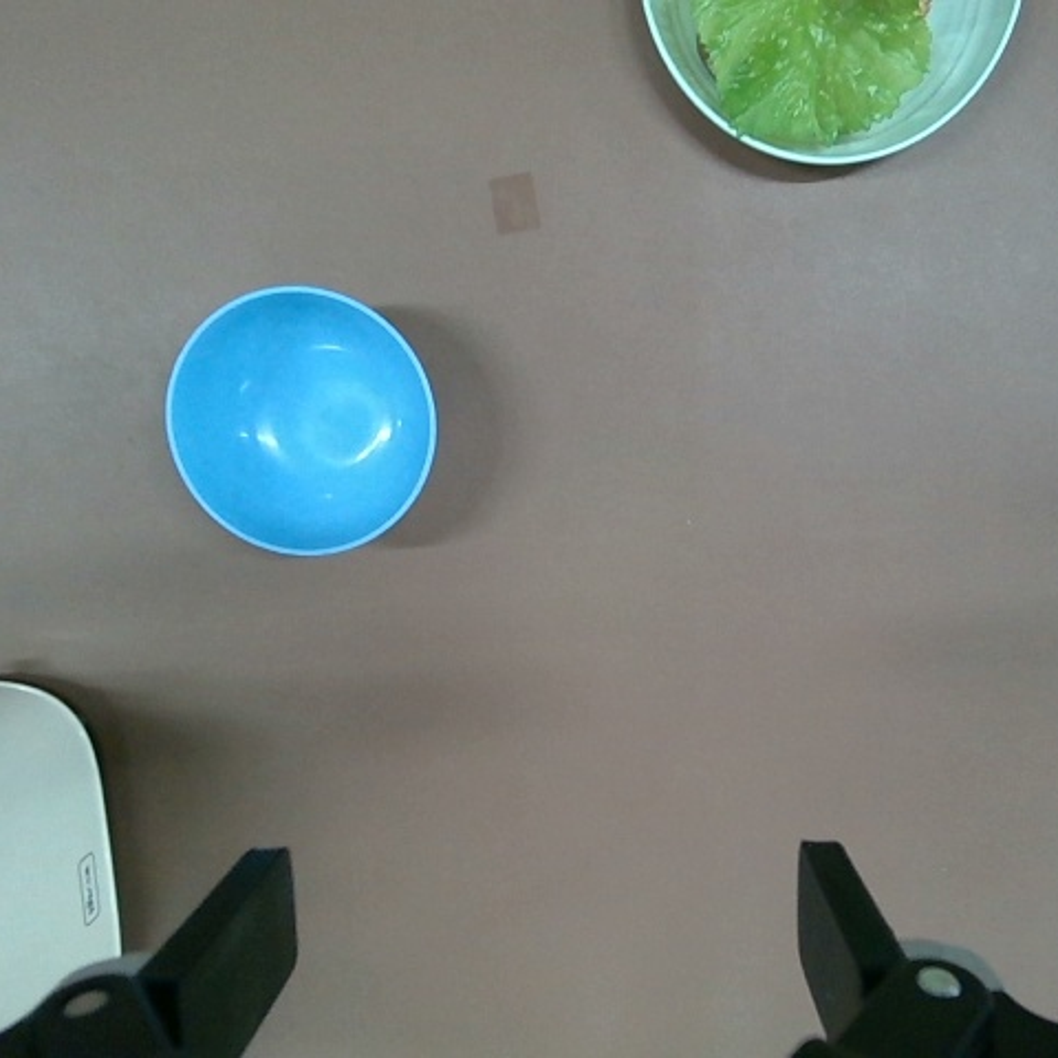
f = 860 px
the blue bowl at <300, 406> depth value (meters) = 0.468
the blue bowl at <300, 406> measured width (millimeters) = 132
